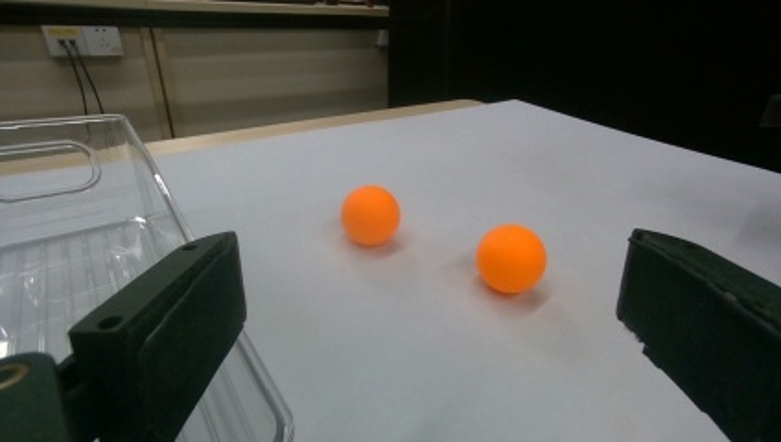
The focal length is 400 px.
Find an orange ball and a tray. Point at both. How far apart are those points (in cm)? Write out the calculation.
Orange ball: at (511, 255), depth ≈ 21.9 cm
Tray: at (93, 225), depth ≈ 26.6 cm
Offset in the image plane ≈ 26.6 cm
Depth offset = 26.6 - 21.9 = 4.7 cm
Straight-line distance = √(offset in the image plane² + depth offset²) = √(26.6² + 4.7²) = 27.0 cm
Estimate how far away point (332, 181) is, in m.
0.355
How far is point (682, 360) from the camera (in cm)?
7.0
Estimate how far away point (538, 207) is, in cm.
34.3
